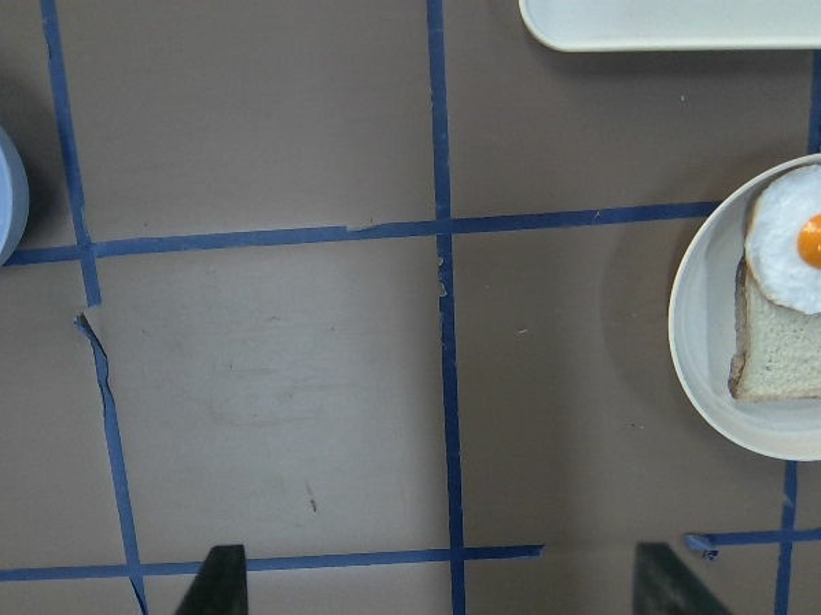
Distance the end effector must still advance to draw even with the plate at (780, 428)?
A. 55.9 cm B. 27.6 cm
B

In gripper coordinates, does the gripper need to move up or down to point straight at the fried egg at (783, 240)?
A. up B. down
A

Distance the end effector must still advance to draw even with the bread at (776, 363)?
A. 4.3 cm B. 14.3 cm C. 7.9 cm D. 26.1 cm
D

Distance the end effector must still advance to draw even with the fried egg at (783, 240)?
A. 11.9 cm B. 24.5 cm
B

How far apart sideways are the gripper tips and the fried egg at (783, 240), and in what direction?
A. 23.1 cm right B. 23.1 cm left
A

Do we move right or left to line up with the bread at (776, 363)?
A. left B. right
B

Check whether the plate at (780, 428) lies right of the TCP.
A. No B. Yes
B

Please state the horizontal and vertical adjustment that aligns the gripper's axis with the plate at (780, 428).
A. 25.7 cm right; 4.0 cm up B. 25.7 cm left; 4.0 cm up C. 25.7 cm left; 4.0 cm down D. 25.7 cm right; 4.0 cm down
D

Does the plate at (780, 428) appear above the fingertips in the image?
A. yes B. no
A

